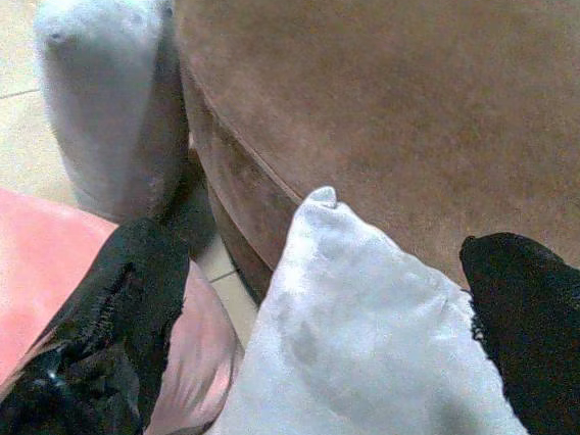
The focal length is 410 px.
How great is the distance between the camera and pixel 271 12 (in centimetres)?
32.1

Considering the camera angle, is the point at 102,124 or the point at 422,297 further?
the point at 102,124

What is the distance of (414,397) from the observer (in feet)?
0.577

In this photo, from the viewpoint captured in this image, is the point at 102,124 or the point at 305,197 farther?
the point at 102,124

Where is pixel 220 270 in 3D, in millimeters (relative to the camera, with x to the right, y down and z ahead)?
(-104, 78, 616)

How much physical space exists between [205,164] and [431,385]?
12.34 inches

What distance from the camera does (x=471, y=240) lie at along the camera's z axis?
10.3 centimetres

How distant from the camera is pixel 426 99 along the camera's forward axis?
26.1cm

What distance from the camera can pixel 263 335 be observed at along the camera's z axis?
23.6cm

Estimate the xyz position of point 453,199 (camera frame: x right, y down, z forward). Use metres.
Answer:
(0.091, -0.010, 0.229)

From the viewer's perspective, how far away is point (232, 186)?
14.59 inches

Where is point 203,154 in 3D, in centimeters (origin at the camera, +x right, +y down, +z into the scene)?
(-8.6, -6.3, 41.3)

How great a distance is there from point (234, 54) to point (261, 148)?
8.4 centimetres

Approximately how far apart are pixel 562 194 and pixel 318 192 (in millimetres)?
136

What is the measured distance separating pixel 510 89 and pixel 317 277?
0.180 metres

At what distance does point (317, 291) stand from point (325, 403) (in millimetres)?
52

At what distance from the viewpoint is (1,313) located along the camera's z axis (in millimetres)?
283

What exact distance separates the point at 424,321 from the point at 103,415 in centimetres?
15.3

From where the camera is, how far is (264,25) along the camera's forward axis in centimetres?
31.6

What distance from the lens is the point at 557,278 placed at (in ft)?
0.241

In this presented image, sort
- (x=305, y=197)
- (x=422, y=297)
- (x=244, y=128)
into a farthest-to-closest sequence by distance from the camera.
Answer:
(x=244, y=128) > (x=305, y=197) > (x=422, y=297)

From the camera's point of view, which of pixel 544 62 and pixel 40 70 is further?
pixel 40 70

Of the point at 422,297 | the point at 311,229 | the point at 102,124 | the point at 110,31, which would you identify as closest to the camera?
the point at 422,297
